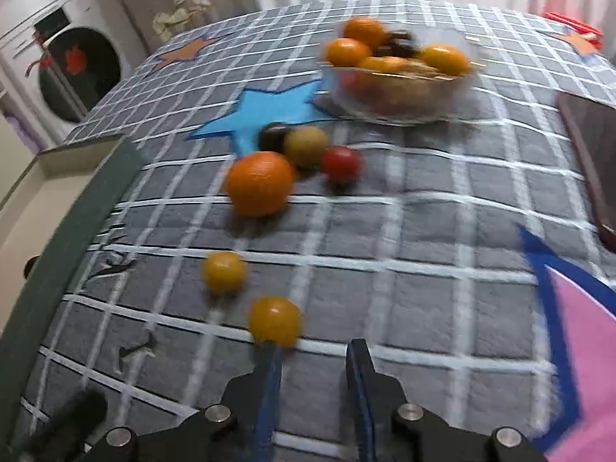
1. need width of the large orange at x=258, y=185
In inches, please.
From the image, the width of the large orange at x=258, y=185 is estimated at 1.4 in.
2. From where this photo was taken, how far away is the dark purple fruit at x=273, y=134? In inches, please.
The dark purple fruit at x=273, y=134 is at a depth of 7.9 in.
